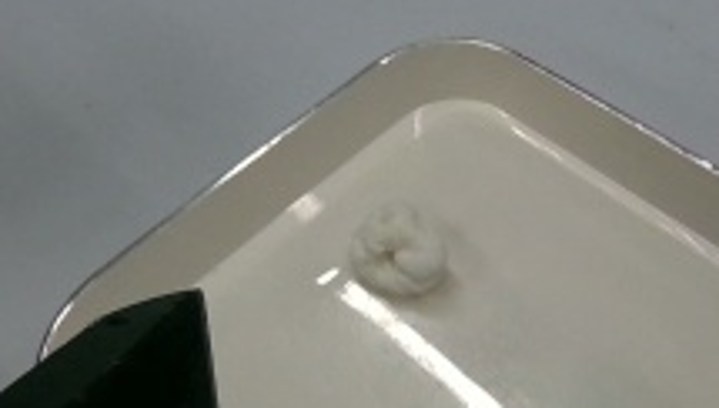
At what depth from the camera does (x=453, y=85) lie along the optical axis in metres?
0.219

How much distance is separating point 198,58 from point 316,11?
43mm

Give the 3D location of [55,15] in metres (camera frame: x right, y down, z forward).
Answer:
(-0.112, -0.071, 0.306)

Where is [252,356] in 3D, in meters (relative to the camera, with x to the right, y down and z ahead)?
(-0.026, 0.038, 0.186)

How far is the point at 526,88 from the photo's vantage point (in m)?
0.201

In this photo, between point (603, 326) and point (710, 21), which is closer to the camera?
point (603, 326)

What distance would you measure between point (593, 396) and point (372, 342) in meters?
0.055

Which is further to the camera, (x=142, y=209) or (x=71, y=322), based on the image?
(x=142, y=209)

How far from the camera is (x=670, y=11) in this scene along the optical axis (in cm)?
22.5

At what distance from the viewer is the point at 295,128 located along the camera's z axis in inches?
8.20

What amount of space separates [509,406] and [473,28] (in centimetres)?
13.4

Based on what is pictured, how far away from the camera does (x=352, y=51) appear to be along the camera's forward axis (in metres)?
0.251

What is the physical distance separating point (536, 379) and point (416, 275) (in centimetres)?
3.8

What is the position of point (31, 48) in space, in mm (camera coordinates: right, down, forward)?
(-117, -56, 296)

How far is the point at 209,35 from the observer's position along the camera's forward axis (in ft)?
0.904

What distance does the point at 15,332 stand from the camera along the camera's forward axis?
8.41 inches

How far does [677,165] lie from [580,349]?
51 millimetres

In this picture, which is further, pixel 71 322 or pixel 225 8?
pixel 225 8

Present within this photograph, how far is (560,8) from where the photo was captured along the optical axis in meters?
0.238

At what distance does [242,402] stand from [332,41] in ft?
0.427

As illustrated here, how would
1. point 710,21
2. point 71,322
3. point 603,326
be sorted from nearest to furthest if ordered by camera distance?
point 603,326 < point 71,322 < point 710,21

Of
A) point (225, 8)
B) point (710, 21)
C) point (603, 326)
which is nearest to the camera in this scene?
point (603, 326)

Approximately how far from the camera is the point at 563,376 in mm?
159
